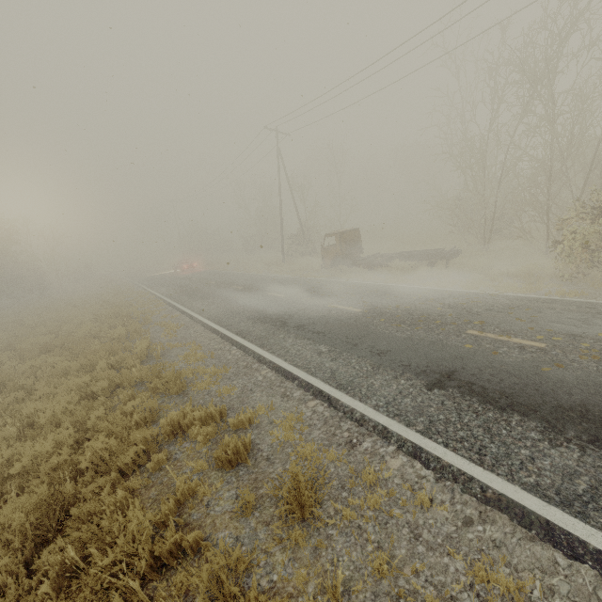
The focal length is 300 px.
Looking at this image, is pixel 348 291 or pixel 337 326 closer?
pixel 337 326

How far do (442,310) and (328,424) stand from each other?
5.42 meters

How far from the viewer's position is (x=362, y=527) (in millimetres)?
3357

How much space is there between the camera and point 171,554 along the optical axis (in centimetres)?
330

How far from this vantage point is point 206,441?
17.0 feet

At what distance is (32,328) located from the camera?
1631 centimetres

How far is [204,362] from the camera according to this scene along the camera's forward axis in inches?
341

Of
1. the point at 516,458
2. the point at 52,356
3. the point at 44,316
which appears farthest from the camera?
the point at 44,316

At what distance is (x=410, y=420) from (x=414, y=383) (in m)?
1.01

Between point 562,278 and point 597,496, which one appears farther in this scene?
point 562,278

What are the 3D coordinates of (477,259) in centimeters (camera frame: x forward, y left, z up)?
(1605, -940, 223)

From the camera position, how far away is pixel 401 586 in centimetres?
277

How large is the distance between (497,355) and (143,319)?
1446 cm

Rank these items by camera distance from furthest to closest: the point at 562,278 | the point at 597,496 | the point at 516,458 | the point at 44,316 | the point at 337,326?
the point at 44,316 → the point at 562,278 → the point at 337,326 → the point at 516,458 → the point at 597,496

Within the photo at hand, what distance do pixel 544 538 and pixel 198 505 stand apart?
12.8 feet

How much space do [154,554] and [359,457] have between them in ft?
8.78

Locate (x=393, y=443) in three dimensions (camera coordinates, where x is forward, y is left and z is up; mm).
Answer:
(4391, -1351, -2079)

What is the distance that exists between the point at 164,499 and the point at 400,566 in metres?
2.97

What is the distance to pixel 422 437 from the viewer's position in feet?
14.0

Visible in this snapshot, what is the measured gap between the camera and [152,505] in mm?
4164

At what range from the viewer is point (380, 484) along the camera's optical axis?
384cm

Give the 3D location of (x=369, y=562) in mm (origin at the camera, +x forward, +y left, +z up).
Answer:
(3004, -681, -2614)

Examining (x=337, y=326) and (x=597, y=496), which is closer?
(x=597, y=496)
